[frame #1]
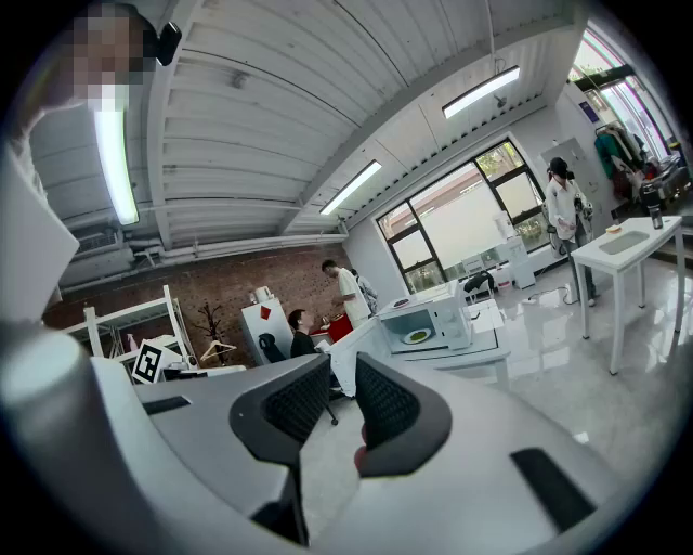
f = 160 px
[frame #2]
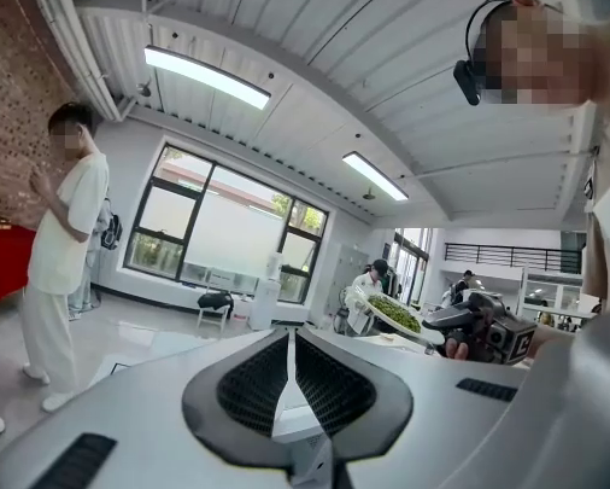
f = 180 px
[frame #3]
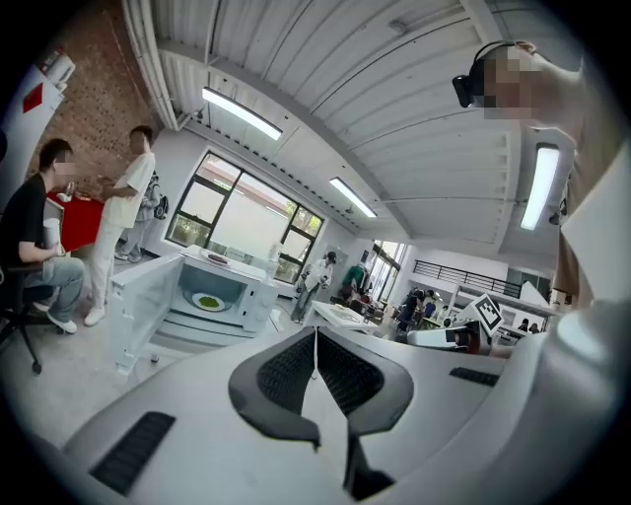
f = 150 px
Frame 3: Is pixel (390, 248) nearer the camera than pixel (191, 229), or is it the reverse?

pixel (191, 229)

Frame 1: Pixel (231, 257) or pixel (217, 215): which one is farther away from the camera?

pixel (231, 257)

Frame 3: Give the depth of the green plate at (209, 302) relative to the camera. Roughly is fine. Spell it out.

sixty centimetres

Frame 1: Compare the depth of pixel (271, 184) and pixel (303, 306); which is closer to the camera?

pixel (271, 184)

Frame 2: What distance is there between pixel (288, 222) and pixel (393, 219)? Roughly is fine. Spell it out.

two hundred forty-five centimetres

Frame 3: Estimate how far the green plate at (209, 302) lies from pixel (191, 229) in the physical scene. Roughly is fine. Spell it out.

three hundred twenty-eight centimetres

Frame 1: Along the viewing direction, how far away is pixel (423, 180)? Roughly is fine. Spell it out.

two hundred ninety-nine centimetres

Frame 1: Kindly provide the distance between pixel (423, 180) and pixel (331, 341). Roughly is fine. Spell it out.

three hundred sixty-five centimetres

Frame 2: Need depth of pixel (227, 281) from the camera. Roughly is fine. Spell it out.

two hundred seventy-two centimetres

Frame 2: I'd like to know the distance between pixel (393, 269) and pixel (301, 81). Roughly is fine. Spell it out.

four hundred sixty-nine centimetres

